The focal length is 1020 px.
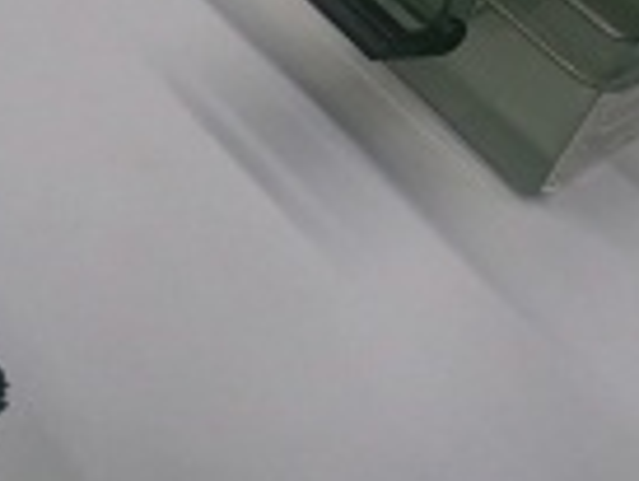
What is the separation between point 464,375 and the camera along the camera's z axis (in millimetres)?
166

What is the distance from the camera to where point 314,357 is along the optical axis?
16.1 centimetres

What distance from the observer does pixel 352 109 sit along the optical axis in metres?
0.199

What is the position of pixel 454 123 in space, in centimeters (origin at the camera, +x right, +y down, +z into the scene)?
(2.7, -2.3, 20.0)

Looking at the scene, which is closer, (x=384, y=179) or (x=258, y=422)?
(x=258, y=422)

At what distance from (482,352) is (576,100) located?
0.046 meters

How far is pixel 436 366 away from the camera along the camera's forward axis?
0.544 feet

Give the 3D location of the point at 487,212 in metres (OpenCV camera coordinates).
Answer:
(0.032, -0.006, 0.191)

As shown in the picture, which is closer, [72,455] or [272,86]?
[72,455]

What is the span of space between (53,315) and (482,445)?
6.8cm

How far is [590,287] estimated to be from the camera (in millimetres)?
185

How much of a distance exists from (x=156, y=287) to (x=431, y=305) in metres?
0.046

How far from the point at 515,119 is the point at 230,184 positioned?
54 millimetres

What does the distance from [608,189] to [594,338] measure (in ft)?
0.127

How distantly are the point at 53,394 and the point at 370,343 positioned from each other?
0.050 m

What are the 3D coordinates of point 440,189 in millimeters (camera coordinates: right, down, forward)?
(23, -10, 192)

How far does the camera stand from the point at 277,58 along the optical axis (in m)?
0.203

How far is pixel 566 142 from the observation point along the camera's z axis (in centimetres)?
18.0

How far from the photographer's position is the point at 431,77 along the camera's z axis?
19.7 cm

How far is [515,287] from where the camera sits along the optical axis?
0.181 m
